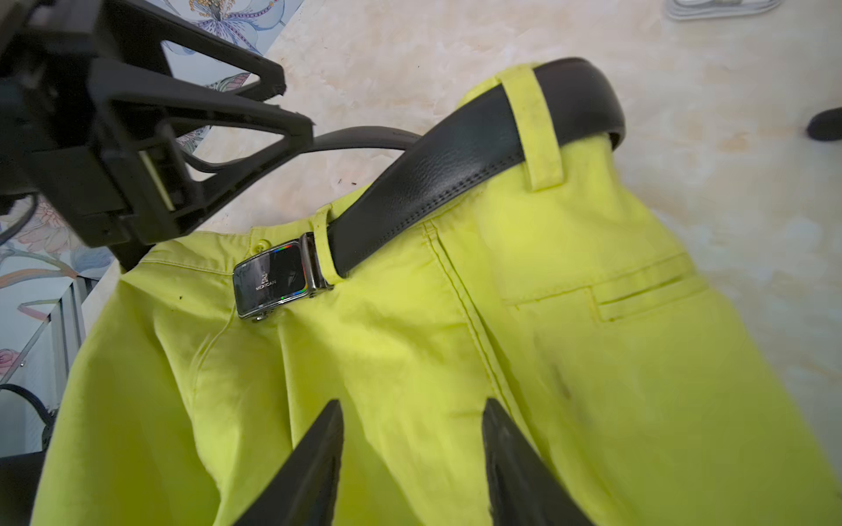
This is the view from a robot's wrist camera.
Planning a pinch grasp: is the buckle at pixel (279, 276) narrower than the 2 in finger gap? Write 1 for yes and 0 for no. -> 1
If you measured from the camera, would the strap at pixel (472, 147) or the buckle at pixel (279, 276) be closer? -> strap
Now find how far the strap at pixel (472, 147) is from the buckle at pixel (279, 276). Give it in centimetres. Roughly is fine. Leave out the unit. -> 14
